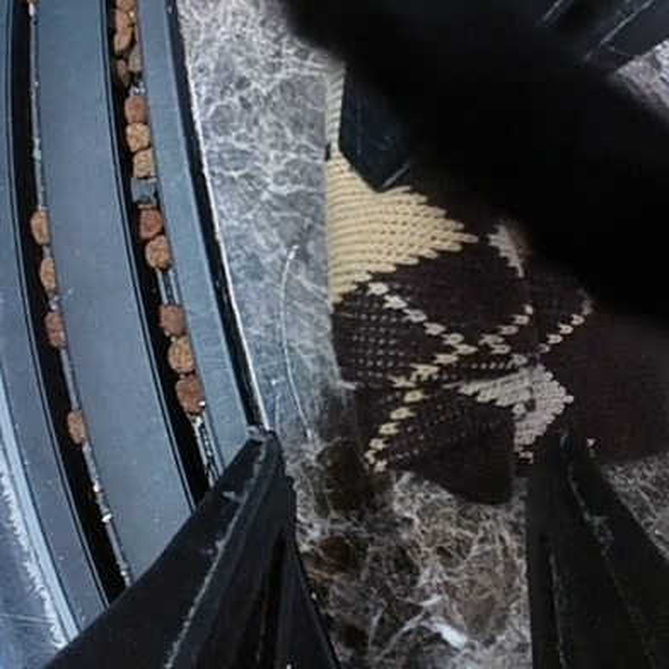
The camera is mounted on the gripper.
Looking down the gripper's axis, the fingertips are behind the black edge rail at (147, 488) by 1.5 centimeters.
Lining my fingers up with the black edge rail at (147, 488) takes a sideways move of 5.8 centimeters left.
